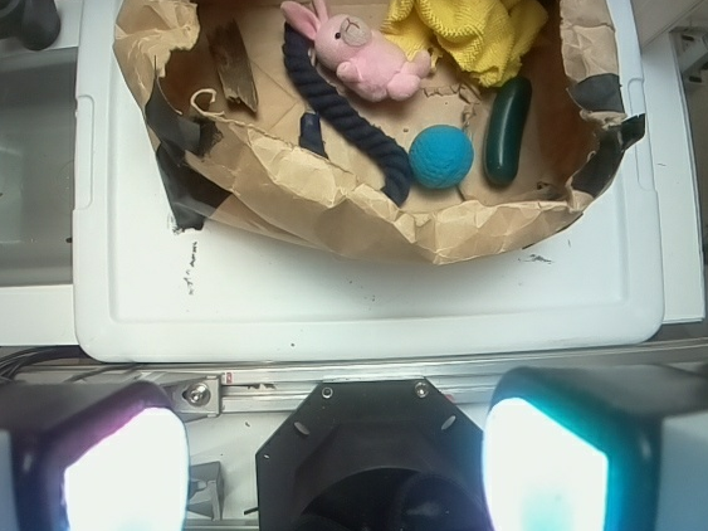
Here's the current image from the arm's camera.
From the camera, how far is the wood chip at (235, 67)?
Roughly 10.7 inches
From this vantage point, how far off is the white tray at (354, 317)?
Roughly 11.0 inches
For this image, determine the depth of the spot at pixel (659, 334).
Roughly 11.9 inches
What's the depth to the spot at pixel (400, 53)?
Roughly 10.4 inches
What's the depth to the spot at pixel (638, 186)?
Roughly 11.8 inches
